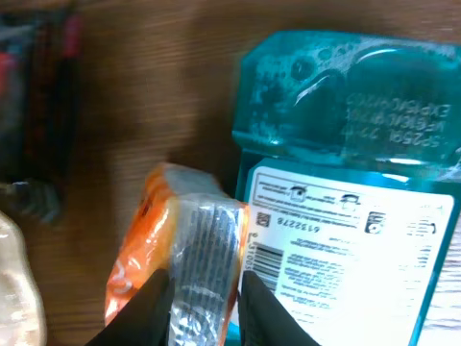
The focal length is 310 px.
1. Which direction, left or right, must x grow across the image so that the orange-and-yellow packet at <185, 235> gets a larger x than the blue bottle at <372, 131>?
left
2. Quick one, camera's view: which side of the blue bottle at <372, 131> is farther from the gripper, left or right?
right
